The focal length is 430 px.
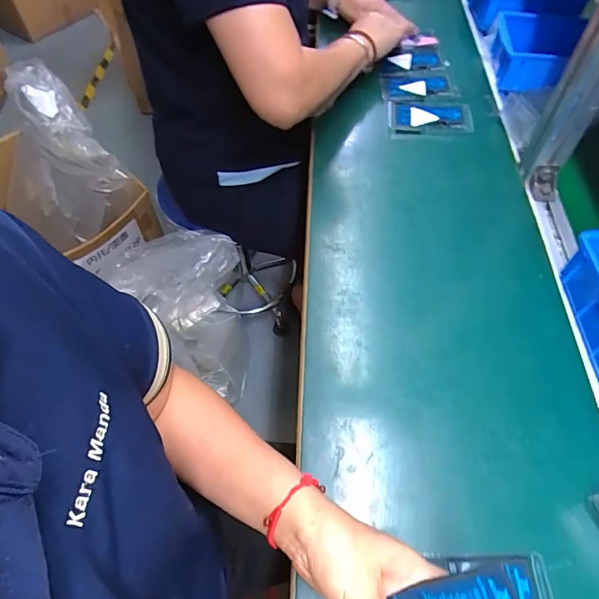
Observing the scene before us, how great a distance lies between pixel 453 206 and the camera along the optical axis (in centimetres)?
58.4

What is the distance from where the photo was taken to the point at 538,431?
0.42m

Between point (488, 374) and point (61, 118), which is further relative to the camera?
point (61, 118)

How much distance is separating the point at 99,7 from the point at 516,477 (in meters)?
1.89

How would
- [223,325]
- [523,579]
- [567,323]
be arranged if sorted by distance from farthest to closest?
[223,325], [567,323], [523,579]

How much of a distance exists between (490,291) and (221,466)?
359 mm

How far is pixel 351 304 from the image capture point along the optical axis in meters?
0.50

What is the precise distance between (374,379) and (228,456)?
0.17 meters

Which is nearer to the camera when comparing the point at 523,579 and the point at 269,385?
the point at 523,579

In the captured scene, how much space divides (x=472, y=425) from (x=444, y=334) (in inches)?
4.02

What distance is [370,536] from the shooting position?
0.997ft

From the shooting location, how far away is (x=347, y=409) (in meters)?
0.44

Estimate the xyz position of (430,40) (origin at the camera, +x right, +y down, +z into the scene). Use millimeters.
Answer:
(224, -442, 740)

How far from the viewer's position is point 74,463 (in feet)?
0.74

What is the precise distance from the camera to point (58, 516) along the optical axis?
213 millimetres

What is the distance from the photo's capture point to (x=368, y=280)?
0.52m

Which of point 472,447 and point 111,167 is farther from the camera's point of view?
point 111,167

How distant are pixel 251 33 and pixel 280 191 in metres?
0.29

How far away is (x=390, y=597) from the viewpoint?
0.30m

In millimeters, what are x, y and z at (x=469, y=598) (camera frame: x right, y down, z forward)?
(111, 195, 283)

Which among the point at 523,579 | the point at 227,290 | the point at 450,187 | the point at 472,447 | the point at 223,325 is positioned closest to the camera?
the point at 523,579

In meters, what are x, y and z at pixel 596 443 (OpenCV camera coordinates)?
(0.286, 0.139, 0.417)

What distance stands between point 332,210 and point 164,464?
1.313 ft
